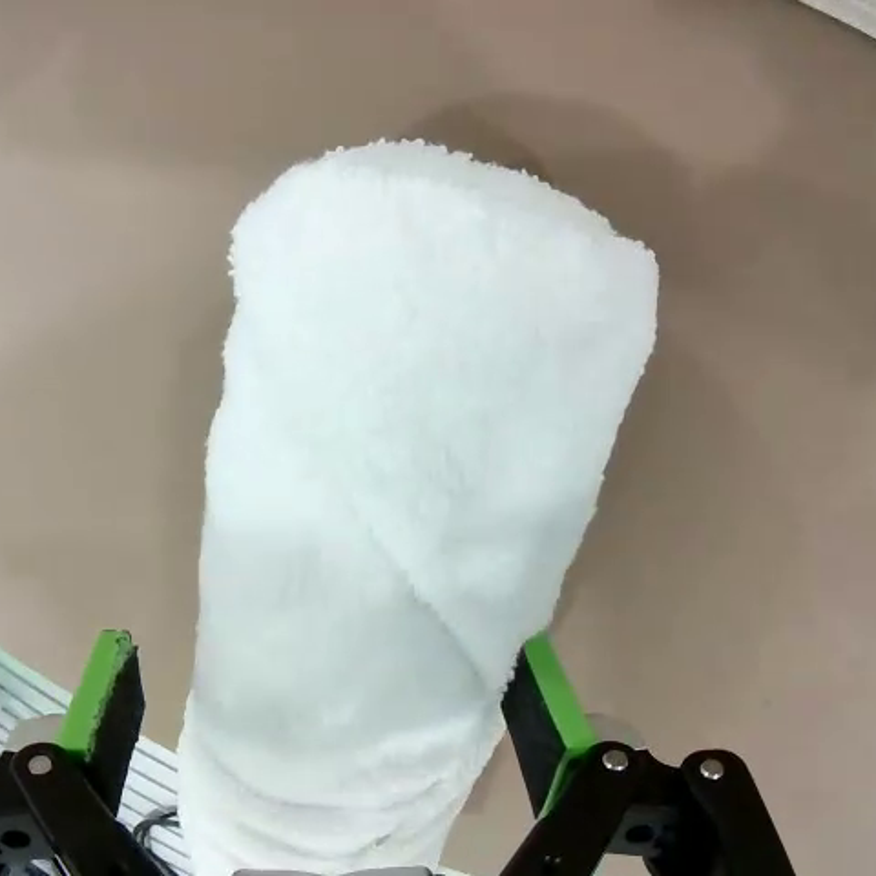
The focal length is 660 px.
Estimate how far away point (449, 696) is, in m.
0.126
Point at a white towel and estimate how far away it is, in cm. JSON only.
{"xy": [437, 347], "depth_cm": 9.9}
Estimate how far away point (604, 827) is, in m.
0.079
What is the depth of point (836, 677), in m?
0.156
